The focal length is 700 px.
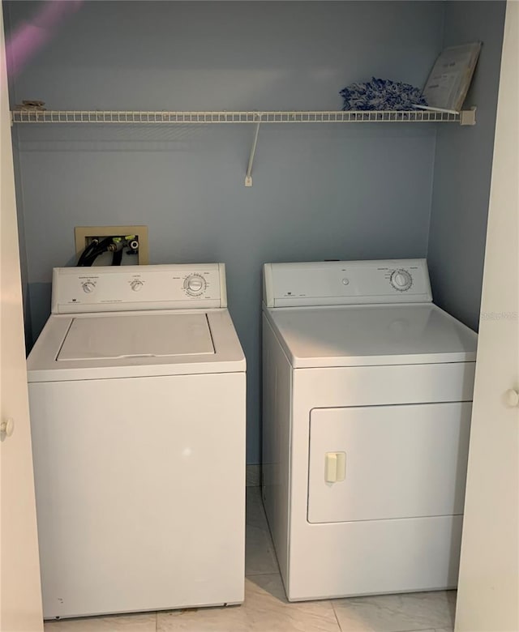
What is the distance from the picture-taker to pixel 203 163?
2.63 m

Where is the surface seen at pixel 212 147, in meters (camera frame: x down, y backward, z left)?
(-0.64, -2.62, 0.18)

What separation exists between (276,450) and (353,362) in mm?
553

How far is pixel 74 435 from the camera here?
77.2 inches

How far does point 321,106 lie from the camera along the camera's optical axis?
2.63 meters

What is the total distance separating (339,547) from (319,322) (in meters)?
0.74

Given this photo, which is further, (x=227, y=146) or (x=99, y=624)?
(x=227, y=146)

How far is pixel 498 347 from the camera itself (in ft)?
5.63

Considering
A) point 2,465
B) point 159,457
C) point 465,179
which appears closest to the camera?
point 2,465

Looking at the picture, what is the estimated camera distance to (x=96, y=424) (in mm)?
1961

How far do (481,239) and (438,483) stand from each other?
2.71ft

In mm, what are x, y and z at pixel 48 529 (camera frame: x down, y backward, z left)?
(623, -2031, 616)

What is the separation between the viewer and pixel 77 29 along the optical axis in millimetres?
2455

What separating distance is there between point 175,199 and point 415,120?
92 cm

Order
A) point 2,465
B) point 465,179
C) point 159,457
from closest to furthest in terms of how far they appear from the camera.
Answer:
point 2,465 < point 159,457 < point 465,179

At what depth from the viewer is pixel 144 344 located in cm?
211

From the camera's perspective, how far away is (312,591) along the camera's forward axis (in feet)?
7.28

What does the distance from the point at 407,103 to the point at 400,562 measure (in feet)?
5.13

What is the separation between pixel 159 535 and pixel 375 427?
721 millimetres

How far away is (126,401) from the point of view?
195 centimetres

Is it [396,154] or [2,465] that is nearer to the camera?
[2,465]

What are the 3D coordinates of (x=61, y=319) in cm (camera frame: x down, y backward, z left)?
(1, -243, 69)
